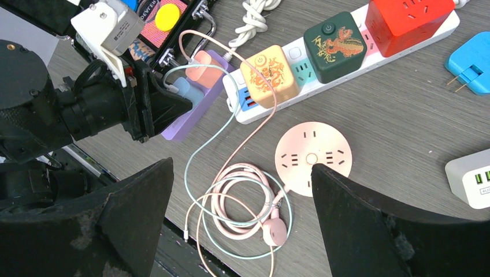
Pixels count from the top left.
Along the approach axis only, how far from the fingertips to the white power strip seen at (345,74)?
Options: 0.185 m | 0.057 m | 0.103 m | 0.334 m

0.185 m

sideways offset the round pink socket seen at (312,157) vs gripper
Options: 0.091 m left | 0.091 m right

0.091 m right

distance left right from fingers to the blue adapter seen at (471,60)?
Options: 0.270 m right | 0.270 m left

0.270 m right

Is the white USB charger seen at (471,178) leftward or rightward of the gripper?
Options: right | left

right

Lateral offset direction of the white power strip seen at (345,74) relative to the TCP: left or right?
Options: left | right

right

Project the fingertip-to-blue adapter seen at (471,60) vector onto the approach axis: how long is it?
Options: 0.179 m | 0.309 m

0.179 m

